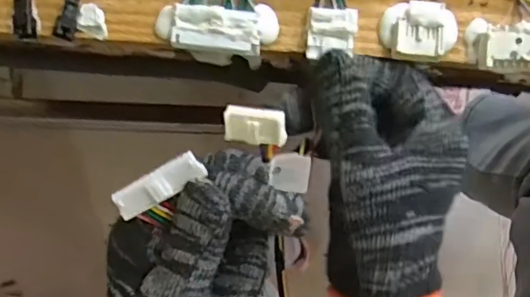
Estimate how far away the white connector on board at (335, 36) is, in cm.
24.3
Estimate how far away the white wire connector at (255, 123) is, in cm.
20.2
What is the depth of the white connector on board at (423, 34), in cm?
25.2
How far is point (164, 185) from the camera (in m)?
0.21
